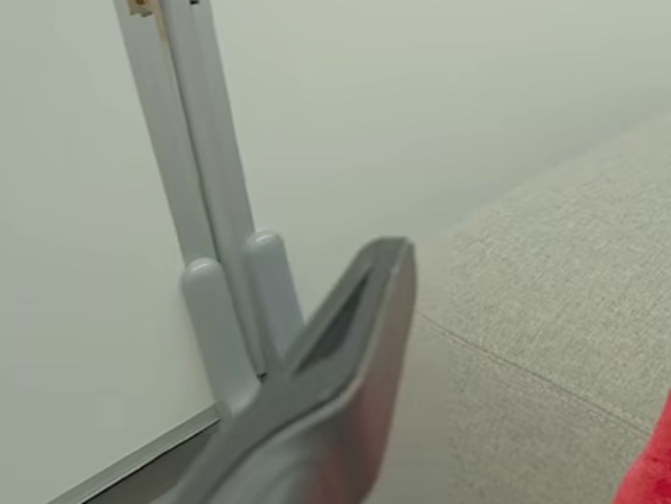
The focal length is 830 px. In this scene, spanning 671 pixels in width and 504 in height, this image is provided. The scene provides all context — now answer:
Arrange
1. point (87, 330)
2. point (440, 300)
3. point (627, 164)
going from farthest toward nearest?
1. point (87, 330)
2. point (627, 164)
3. point (440, 300)

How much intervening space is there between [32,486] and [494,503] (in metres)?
0.477

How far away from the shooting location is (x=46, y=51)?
27.47 inches

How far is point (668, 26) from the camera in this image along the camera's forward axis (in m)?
1.187

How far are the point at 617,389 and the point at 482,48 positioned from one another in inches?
24.89

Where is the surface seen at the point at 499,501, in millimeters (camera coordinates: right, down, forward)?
(93, 142, 470)

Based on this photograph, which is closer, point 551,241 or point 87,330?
point 551,241

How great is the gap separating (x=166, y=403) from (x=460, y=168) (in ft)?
1.366

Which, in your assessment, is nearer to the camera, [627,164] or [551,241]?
[551,241]

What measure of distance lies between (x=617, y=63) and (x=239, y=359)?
67.3cm

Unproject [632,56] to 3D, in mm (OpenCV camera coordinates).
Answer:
(431, -290, 1153)

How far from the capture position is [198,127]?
0.794 m

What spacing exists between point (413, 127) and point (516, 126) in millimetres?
177

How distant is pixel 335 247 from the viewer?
923mm

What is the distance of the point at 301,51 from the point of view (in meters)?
0.827

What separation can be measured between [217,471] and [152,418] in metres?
0.805

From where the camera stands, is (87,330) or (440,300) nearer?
(440,300)

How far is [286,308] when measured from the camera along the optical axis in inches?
34.89

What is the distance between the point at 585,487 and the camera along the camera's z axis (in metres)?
0.419

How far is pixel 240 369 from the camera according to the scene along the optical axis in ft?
2.871

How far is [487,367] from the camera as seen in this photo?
484 mm

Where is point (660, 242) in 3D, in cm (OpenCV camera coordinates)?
(20.4, -0.6, 49.9)

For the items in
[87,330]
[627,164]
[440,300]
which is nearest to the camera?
[440,300]
